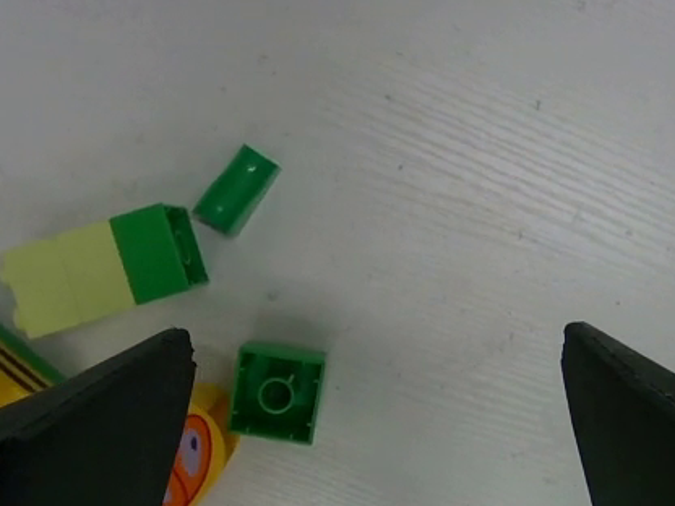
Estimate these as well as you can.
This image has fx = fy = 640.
Input: In a swap of the small dark green square brick seen at (278, 383) and the lime-green studded plastic brick seen at (80, 276), is the lime-green studded plastic brick seen at (80, 276)'s trip across the image toward the left or right?
Output: Right
Input: If the small dark green square brick seen at (278, 383) and the lime-green studded plastic brick seen at (80, 276) traded places, would the small dark green square brick seen at (278, 383) end up to the right or left of the lime-green studded plastic brick seen at (80, 276)?
Output: Left
